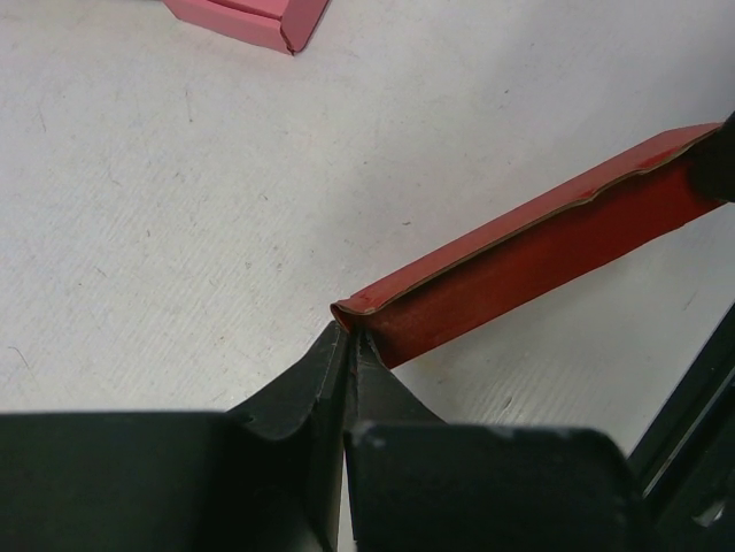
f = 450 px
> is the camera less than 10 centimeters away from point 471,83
No.
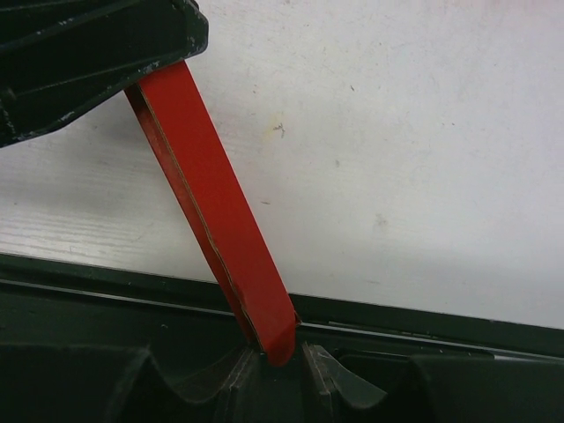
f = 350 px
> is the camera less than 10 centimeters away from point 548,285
No.
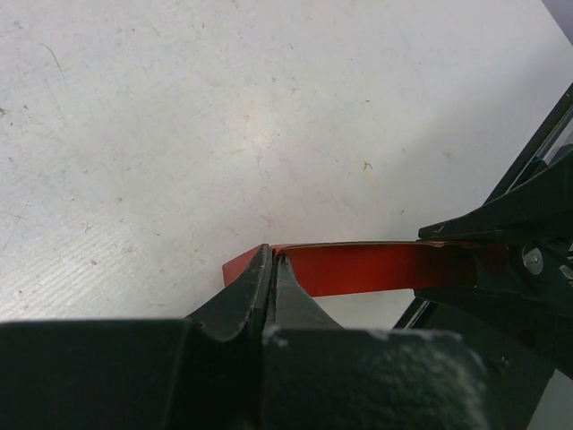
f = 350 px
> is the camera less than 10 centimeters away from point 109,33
No.
